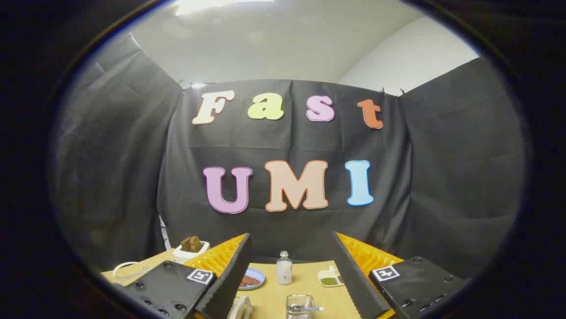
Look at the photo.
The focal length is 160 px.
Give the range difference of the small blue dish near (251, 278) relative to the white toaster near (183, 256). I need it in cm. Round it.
9 cm

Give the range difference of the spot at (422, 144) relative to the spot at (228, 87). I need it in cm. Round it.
-32 cm

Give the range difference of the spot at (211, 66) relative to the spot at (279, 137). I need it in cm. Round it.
98 cm

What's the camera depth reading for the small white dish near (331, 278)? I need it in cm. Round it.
48 cm

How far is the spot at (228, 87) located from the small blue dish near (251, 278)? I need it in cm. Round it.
149 cm

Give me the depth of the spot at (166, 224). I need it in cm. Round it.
84 cm

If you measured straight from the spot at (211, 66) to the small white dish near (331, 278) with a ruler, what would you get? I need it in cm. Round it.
315 cm

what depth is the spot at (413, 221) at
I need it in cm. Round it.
75 cm

